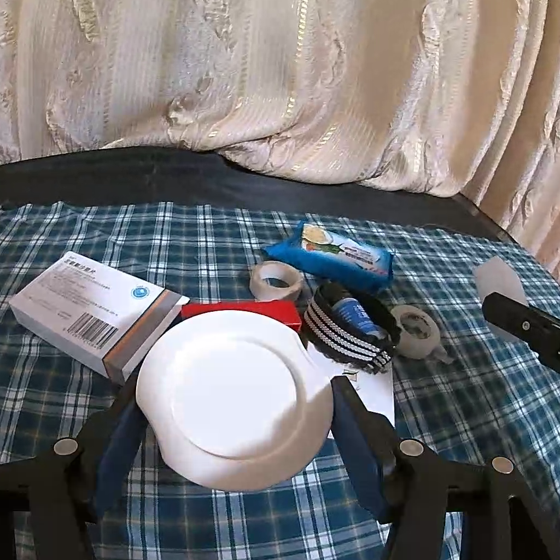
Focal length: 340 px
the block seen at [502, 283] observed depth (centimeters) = 17.2
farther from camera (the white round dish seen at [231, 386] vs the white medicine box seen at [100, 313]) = white medicine box
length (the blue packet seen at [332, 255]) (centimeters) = 9.4
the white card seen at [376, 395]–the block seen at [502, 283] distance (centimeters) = 11.6
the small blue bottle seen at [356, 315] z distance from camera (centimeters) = 18.7
